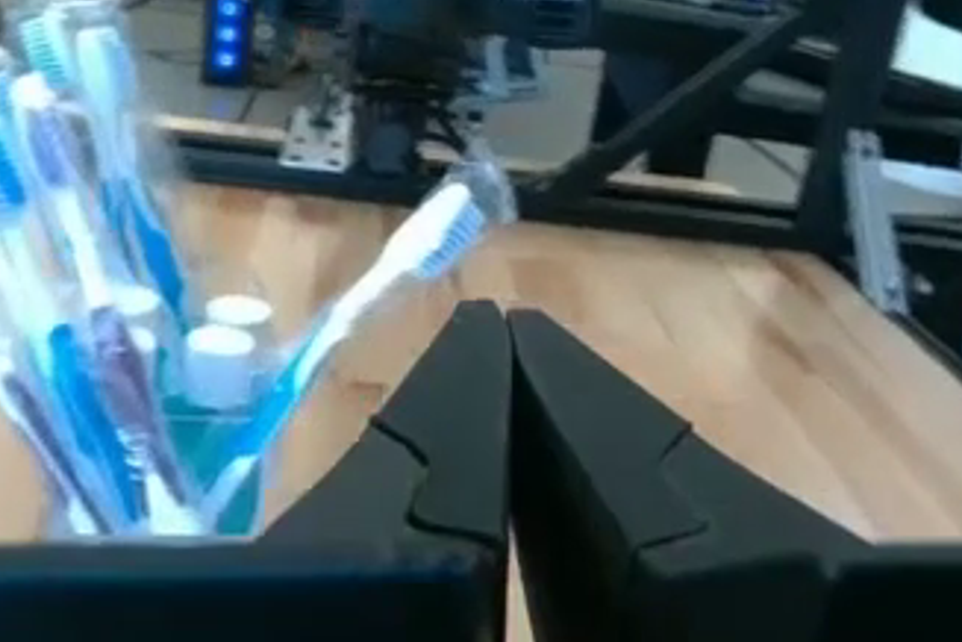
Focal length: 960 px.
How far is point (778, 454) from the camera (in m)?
0.49
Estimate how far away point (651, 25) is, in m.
1.08
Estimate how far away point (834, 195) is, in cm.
77.4
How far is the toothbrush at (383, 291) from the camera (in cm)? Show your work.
Actual size ≈ 11.2 cm
Opposite edges: (228, 457), (474, 196)
Size in pixels = √((474 - 228)² + (457 - 196)²) = 359 px
Depth = focal length × actual size / size in pixels = 960 × 11.2 / 359 = 29.9 cm
